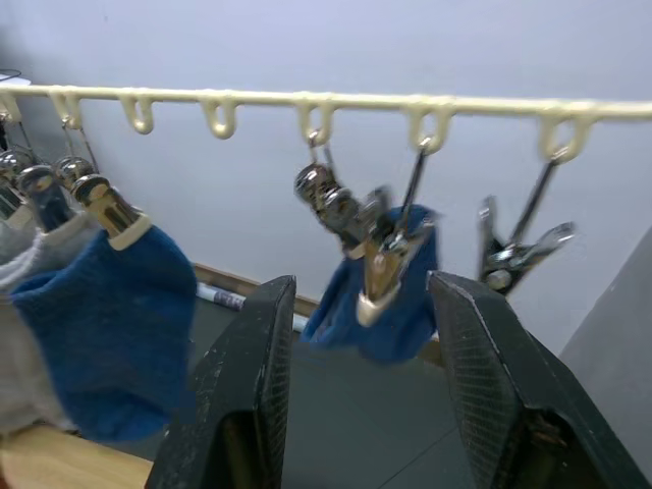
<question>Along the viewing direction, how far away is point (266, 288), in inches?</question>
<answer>3.7 inches</answer>
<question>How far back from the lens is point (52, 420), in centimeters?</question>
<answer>29.5 centimeters</answer>
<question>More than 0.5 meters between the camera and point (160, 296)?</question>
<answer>nope</answer>
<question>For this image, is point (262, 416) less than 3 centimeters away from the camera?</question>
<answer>nope</answer>
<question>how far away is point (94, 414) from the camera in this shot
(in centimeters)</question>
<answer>27.7 centimeters</answer>
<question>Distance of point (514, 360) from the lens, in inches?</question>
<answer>2.6 inches</answer>
